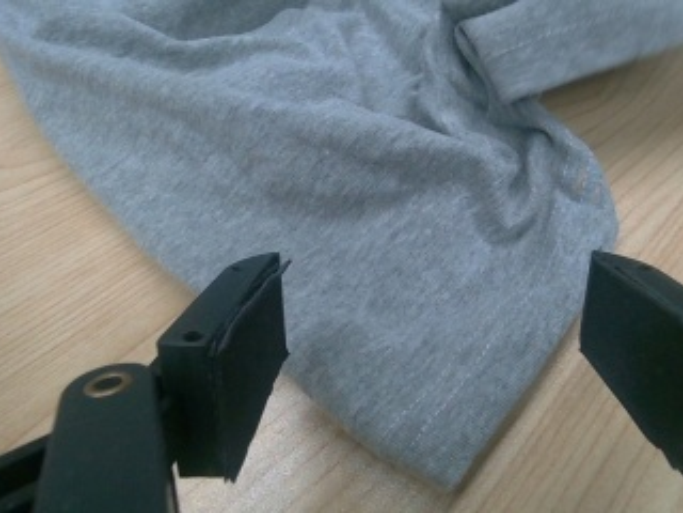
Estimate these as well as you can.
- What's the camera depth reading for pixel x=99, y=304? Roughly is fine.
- 15 cm
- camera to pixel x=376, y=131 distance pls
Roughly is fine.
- 14 cm
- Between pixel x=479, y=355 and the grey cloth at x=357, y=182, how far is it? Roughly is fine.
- 6 cm
